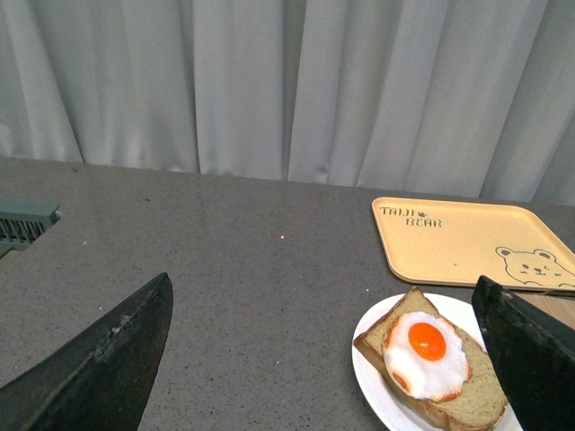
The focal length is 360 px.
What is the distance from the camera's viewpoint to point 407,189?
0.739 meters

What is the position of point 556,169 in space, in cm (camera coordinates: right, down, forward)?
(53.4, -10.2, 70.4)

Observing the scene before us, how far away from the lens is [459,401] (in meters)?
0.332

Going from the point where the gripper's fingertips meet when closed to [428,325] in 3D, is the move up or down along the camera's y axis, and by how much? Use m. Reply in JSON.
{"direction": "down", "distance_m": 0.086}

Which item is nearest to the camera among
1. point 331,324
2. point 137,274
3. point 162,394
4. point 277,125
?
point 162,394

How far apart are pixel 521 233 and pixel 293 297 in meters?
0.448

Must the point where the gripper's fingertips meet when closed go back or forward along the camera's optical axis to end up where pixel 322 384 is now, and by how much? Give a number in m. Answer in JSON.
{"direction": "forward", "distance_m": 0.266}

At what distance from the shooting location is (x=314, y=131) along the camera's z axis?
68.0 cm

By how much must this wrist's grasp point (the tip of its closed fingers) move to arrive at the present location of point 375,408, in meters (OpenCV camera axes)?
(0.069, 0.151, 0.221)

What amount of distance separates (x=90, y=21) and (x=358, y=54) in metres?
0.464

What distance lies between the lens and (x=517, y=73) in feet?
1.974

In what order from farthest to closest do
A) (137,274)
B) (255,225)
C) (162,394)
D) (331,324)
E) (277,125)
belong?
(277,125) → (255,225) → (137,274) → (331,324) → (162,394)

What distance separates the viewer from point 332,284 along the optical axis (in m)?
0.496

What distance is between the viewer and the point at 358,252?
56.2 centimetres

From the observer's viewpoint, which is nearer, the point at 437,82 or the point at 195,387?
the point at 195,387

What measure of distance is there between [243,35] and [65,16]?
31.1cm

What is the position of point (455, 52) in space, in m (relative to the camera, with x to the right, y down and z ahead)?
(0.278, -0.279, 0.589)

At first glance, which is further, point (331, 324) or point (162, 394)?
point (331, 324)

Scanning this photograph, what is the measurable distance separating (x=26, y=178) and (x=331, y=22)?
2.108 ft

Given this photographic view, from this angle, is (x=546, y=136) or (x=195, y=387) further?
(x=546, y=136)

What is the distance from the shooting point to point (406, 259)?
54.9 cm

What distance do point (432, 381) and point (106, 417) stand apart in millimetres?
336

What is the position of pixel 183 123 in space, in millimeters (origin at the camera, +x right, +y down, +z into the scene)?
(-205, -193, 709)

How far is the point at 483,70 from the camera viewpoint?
1.971 feet

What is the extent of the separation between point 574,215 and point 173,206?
771 millimetres

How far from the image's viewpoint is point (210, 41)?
604 millimetres

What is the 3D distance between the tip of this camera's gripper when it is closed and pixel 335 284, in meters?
0.404
